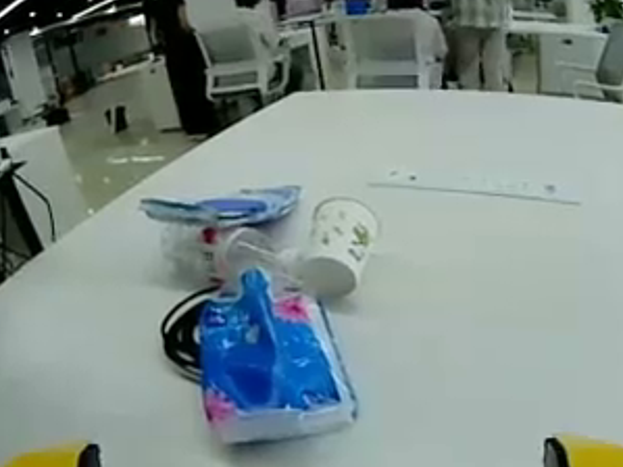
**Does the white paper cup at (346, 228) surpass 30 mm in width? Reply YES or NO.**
YES

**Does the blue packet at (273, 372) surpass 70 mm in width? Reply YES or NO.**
YES

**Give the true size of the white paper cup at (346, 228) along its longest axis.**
95 mm

